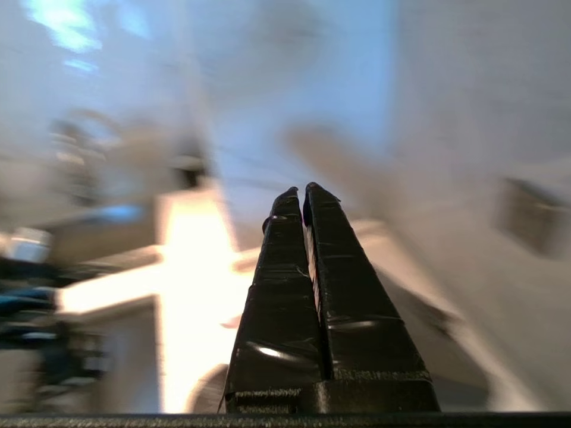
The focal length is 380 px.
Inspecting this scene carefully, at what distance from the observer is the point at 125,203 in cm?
134.3

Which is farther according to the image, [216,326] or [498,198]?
[216,326]

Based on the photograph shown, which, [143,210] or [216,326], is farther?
[143,210]

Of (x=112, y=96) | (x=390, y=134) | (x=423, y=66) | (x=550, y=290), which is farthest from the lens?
(x=112, y=96)

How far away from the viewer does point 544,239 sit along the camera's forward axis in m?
0.549

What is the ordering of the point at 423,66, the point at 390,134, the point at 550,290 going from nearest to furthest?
the point at 550,290
the point at 423,66
the point at 390,134

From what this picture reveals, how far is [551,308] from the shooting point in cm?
56.5

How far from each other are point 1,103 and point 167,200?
1.820ft

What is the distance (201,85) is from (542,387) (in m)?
0.792

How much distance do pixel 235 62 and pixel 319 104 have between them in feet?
0.667

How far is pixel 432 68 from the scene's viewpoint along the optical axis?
0.699 m

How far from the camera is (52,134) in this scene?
1168 millimetres

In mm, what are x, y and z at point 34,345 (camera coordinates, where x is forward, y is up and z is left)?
(650, -231, 440)

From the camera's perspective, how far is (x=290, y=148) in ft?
2.845

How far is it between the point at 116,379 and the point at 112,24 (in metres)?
0.955

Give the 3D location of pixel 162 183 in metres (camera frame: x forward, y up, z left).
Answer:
(1.357, 0.109, 0.445)

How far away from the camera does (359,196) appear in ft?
3.218

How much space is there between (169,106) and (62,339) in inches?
31.98

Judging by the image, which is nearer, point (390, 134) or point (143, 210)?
point (390, 134)

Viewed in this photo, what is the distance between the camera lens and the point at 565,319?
54.5 cm

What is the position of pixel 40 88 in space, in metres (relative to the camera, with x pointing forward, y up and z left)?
(1.104, 0.372, 0.726)

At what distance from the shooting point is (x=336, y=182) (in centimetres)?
94.2

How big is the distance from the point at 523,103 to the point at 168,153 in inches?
42.38
